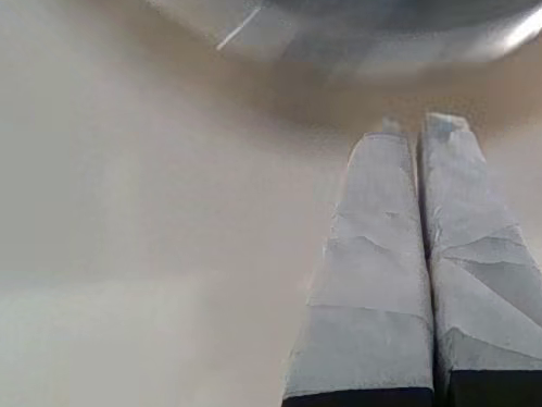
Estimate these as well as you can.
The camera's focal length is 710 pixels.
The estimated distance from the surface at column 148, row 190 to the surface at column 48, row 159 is 1.5 in.
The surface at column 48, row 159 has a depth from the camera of 11.0 in.
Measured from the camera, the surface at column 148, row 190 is 11.0 in away.
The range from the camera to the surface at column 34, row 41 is 11.2 in.
